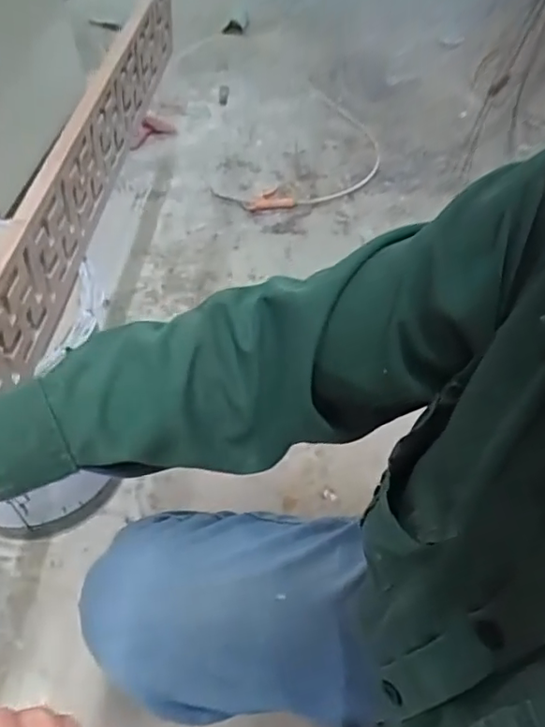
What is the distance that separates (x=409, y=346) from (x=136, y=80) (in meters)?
0.672

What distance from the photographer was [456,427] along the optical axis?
0.301 m

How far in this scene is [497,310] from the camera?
0.956 feet

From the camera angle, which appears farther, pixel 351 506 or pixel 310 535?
pixel 351 506

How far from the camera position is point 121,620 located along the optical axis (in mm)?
450

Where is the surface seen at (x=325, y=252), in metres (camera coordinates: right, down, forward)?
(0.117, -0.246, 1.290)

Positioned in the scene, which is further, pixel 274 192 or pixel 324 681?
pixel 274 192

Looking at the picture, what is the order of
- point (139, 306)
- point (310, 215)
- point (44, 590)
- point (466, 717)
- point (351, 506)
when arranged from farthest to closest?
point (310, 215), point (139, 306), point (351, 506), point (44, 590), point (466, 717)

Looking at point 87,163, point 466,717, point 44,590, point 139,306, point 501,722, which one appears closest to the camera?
point 501,722

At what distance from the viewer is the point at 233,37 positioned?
1.527 metres

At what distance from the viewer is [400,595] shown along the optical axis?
335mm

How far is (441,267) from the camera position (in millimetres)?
304

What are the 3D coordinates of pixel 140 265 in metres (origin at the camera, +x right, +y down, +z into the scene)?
(-0.287, -0.213, 1.269)

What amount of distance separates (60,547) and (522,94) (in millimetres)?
1562

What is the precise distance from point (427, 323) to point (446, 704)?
8.52 inches

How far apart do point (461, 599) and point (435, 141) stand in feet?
4.524

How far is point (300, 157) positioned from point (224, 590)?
125.2 centimetres

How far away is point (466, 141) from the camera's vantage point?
1.476m

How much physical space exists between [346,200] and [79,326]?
863 mm

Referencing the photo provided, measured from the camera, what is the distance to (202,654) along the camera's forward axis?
0.466 metres

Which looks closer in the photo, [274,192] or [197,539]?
[197,539]

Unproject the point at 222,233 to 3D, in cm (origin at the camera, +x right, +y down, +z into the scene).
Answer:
(-11.0, -28.5, 128.0)

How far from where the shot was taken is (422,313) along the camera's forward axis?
0.301 m
